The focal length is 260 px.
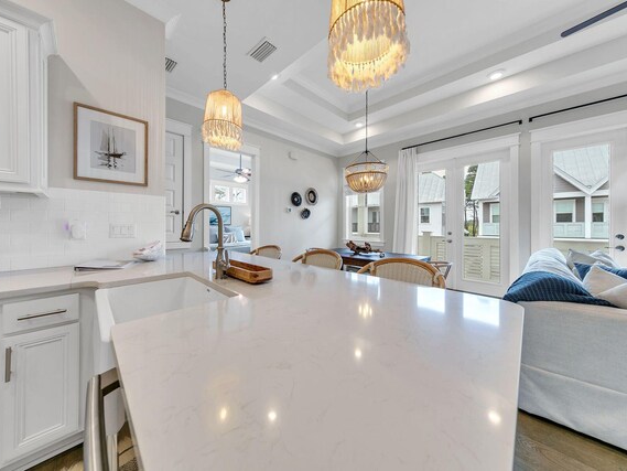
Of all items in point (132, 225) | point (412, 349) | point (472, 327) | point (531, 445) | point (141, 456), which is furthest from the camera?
point (132, 225)

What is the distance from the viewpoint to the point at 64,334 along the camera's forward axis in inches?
47.5

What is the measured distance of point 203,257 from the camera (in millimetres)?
1927

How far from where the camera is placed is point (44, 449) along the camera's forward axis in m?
1.19

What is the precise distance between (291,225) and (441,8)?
132 inches

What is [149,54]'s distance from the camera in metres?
1.98

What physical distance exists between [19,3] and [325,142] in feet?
13.5

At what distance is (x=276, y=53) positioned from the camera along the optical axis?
246 cm

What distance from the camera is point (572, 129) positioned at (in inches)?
128

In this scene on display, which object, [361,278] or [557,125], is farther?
[557,125]

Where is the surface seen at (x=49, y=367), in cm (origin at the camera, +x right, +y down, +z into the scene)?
(-127, 63, 117)

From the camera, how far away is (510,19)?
8.59ft

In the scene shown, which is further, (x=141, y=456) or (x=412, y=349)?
(x=412, y=349)

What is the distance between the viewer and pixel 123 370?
45 cm

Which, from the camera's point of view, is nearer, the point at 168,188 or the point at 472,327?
the point at 472,327

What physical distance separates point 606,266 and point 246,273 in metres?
3.25

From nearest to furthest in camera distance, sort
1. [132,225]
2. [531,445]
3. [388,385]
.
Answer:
[388,385], [531,445], [132,225]

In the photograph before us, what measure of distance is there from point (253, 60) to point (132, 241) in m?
2.06

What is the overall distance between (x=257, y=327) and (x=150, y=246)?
1.56 m

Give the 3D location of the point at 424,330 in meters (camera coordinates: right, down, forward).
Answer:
(0.28, 0.25, 0.69)

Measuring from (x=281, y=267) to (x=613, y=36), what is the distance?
3970 mm

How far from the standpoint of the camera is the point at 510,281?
12.1ft

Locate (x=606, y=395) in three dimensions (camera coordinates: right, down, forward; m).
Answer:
(1.45, 0.79, 1.37)
